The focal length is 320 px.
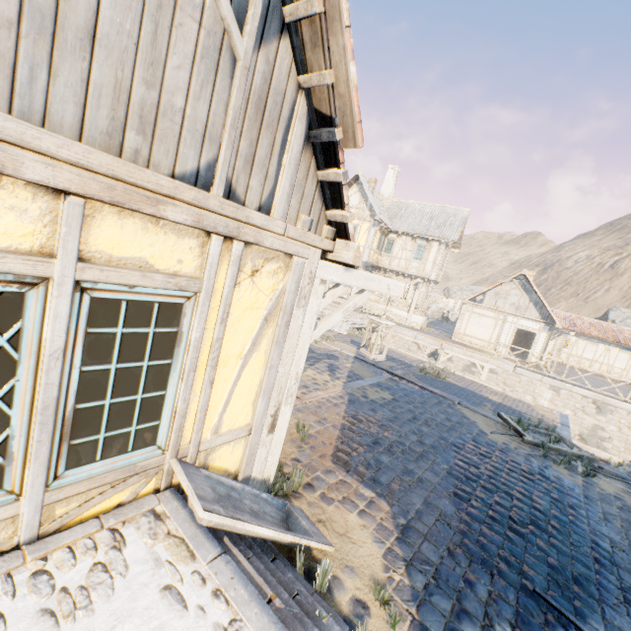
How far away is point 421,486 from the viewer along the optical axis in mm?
4848

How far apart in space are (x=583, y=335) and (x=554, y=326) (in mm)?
9882

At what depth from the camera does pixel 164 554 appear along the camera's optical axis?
2098 millimetres

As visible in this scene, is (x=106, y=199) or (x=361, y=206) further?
(x=361, y=206)

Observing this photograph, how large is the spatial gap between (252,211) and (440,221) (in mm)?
25323

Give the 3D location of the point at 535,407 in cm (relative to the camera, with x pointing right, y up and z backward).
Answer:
(785, -328, -1123)

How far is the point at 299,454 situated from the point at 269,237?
355 centimetres

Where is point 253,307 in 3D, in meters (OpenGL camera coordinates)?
(-0.55, 0.07, -2.82)

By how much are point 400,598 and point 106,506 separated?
9.11 feet

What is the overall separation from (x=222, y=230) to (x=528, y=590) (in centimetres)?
492

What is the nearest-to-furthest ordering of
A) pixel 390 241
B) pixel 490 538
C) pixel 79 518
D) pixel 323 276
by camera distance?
1. pixel 79 518
2. pixel 323 276
3. pixel 490 538
4. pixel 390 241

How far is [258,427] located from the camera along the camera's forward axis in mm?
3330

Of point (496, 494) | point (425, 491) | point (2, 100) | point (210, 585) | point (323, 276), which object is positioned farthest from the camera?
point (496, 494)

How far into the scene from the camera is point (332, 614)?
102 inches

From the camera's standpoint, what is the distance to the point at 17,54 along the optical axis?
137 cm

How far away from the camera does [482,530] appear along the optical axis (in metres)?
4.23

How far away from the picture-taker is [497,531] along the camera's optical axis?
429cm

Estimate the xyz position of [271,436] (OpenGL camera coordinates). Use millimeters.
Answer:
(-504, -1388, -3625)

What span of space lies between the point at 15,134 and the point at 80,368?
4.05 feet

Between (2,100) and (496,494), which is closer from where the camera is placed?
(2,100)

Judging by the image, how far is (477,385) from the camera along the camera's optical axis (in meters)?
12.1

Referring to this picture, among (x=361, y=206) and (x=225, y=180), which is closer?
(x=225, y=180)

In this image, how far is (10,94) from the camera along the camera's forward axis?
54.8 inches
